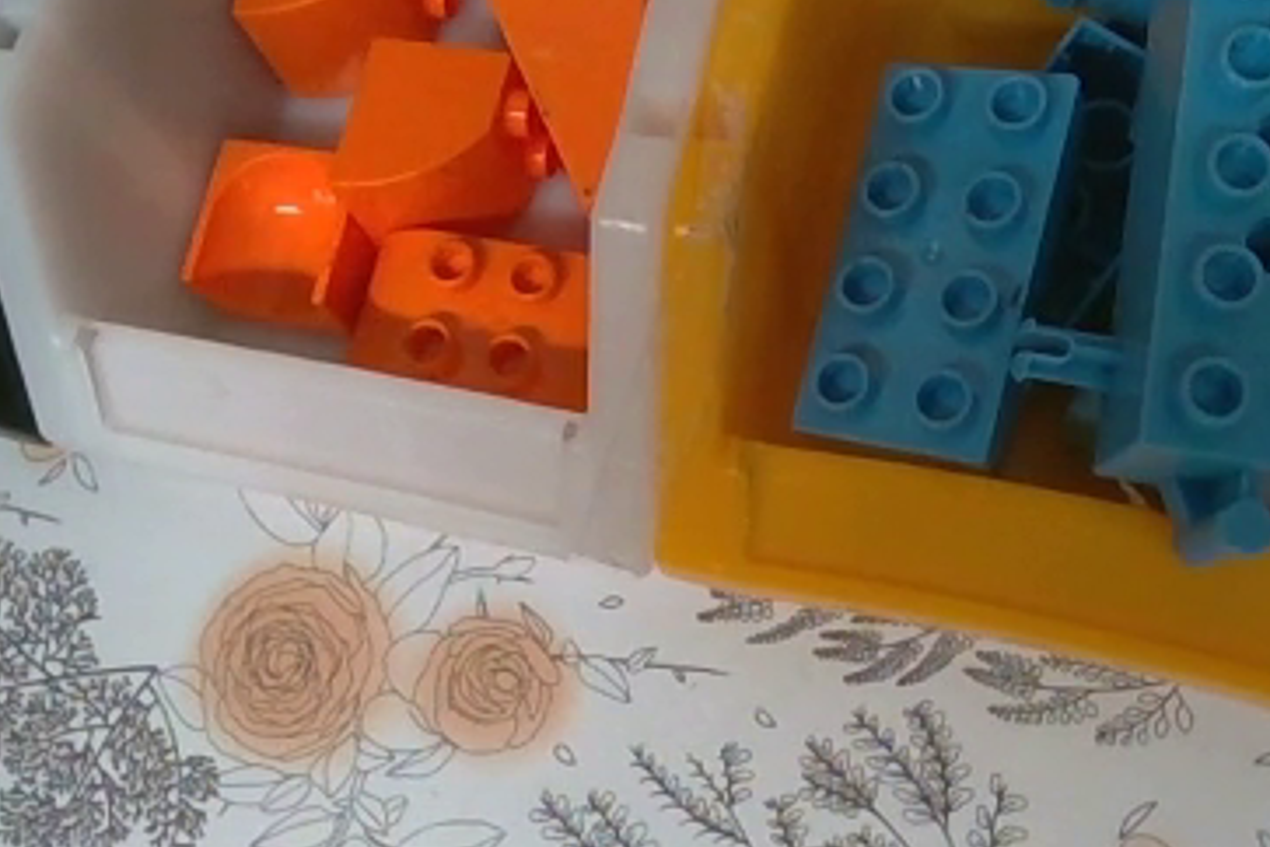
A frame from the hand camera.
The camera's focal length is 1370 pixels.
If you measured the long blue lego near 963,180 with a tape, what would you get along its longest side in cm? Format: JSON
Answer: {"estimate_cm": 6.3}
What width must the gripper clear to close on the long blue lego near 963,180 in cm? Format: JSON
Answer: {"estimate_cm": 3.2}
How far does the camera sit from the white bin in cm? Format: JSON
Answer: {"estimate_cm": 24.1}
